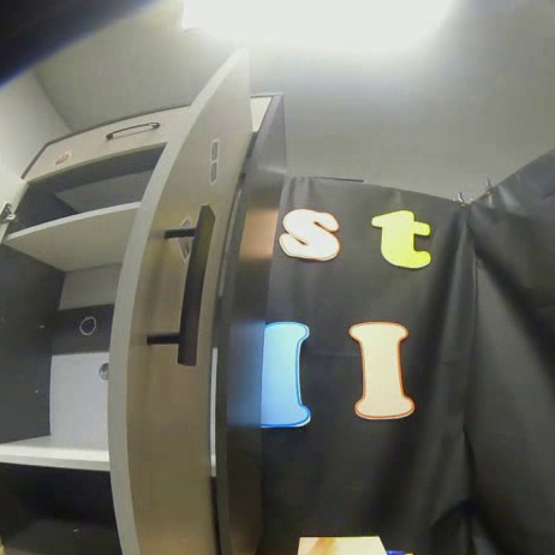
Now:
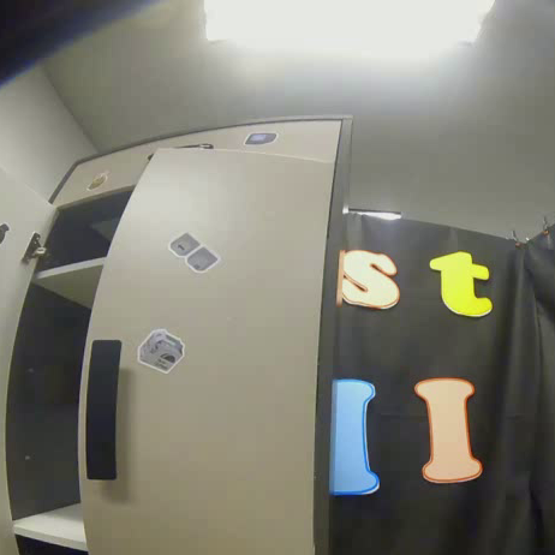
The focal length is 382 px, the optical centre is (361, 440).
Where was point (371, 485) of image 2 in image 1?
[302, 419]
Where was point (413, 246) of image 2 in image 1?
[357, 206]
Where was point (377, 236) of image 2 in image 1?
[323, 197]
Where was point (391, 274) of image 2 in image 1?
[332, 230]
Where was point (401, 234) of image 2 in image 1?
[347, 196]
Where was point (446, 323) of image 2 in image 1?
[384, 274]
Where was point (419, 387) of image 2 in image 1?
[353, 330]
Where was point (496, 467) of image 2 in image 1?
[431, 409]
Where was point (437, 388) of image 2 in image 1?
[371, 331]
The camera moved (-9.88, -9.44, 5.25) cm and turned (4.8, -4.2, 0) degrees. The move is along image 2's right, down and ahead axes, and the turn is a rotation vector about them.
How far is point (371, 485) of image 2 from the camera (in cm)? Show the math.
In image 1: (302, 419)
Lens distortion: too large to triangulate
Depth ~ 84.8 cm
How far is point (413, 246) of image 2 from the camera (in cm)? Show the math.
In image 1: (357, 206)
Lens distortion: too large to triangulate
Depth ~ 104.5 cm
